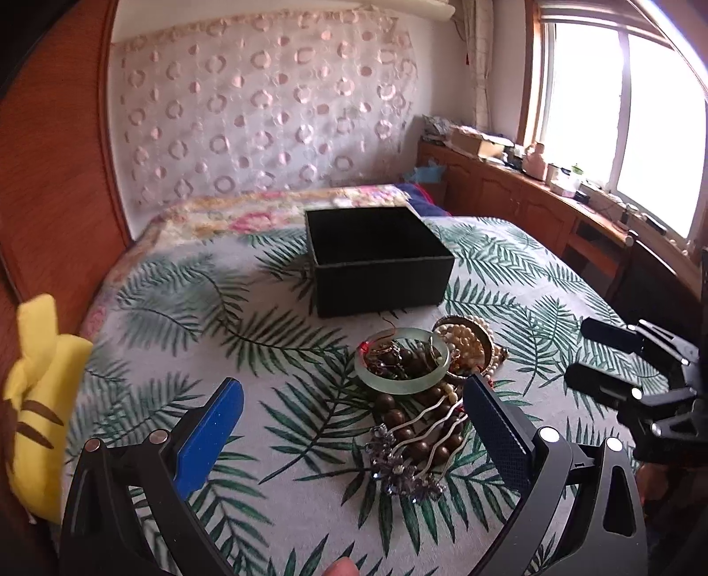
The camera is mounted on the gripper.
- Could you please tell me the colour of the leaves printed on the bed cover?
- Dark green
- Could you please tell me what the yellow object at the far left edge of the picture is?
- It appears to be a yellow plush toy with brown stripes.
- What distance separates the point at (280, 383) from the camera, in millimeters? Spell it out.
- one hundred ninety-eight millimetres
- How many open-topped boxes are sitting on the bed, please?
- One
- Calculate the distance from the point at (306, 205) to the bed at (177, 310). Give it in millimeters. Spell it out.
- one thousand one hundred nine millimetres
